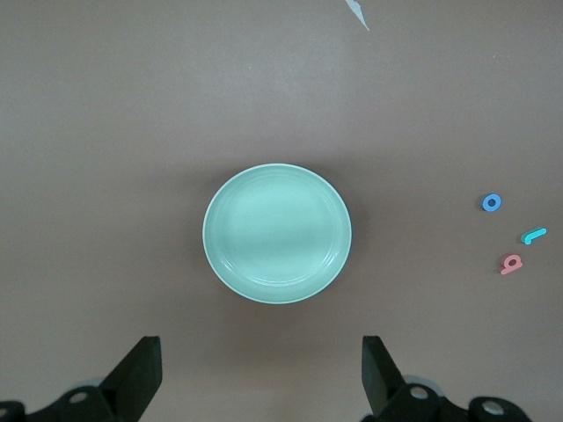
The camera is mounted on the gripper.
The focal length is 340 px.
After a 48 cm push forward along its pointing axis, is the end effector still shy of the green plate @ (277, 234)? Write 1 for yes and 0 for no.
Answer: 0
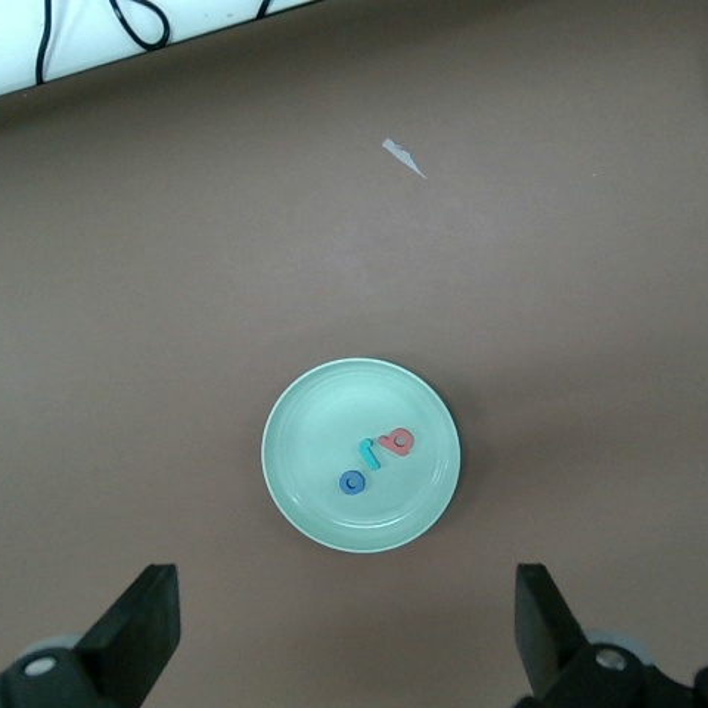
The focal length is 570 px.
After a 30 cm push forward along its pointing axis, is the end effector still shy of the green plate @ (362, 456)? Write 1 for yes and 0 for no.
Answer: 1
